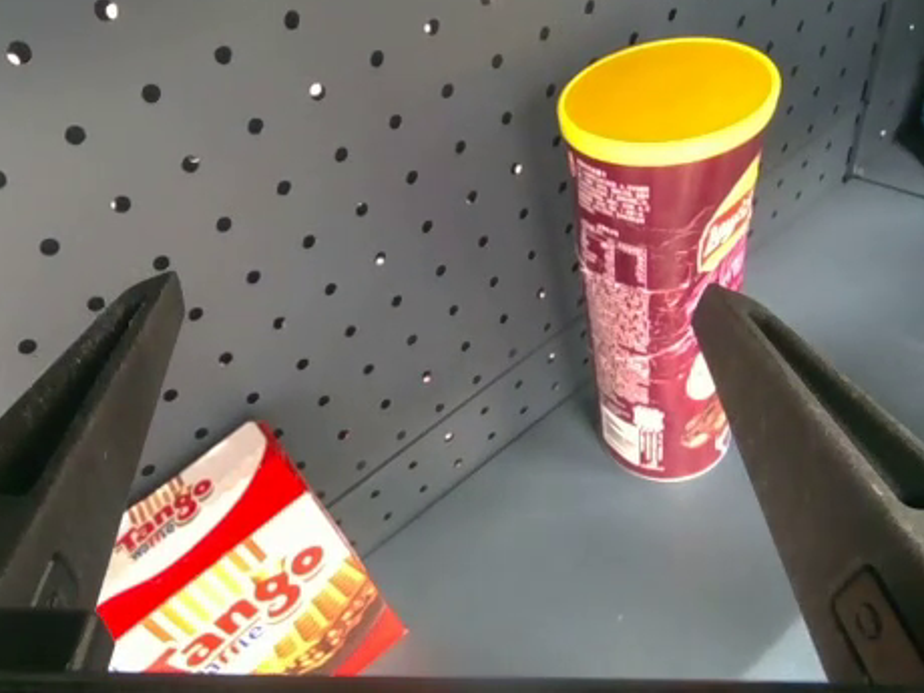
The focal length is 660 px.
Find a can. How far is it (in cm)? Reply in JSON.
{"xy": [647, 238], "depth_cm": 27.9}
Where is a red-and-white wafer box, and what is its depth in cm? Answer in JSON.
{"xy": [240, 593], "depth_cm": 26.6}
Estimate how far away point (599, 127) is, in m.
0.265
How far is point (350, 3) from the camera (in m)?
0.226
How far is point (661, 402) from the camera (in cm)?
30.9
